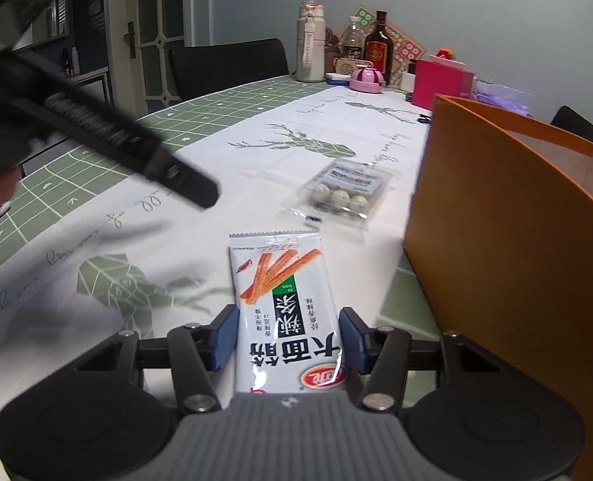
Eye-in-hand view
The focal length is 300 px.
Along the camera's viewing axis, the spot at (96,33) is 129.9 cm out.
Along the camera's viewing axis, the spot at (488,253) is 11.9 cm out.
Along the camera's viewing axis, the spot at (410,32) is 74.7 cm out.
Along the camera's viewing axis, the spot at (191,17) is 102.3 cm out.
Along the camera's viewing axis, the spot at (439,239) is 16.5 cm out.
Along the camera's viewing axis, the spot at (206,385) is 6.2 cm out.
